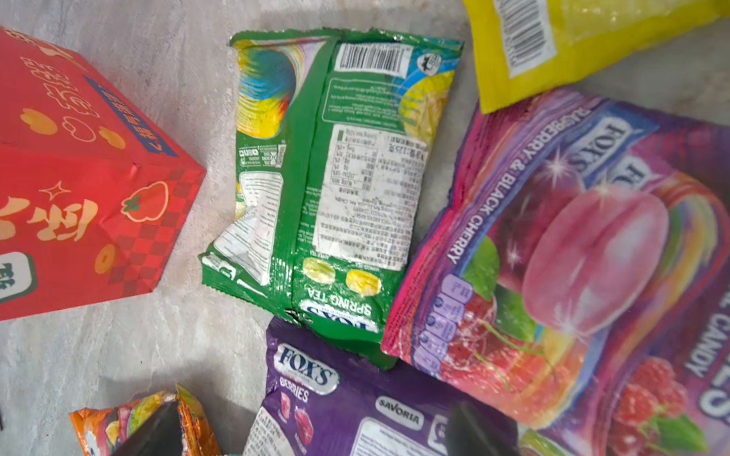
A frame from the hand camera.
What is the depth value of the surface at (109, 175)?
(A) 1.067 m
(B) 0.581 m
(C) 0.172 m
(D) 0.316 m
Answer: C
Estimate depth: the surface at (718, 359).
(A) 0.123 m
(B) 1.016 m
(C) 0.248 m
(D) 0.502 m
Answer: A
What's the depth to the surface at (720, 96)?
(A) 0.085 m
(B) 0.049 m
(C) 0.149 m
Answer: C
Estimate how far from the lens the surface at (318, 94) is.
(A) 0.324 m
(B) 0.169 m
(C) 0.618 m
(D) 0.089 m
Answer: B
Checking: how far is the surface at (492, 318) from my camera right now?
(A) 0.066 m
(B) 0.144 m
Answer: B
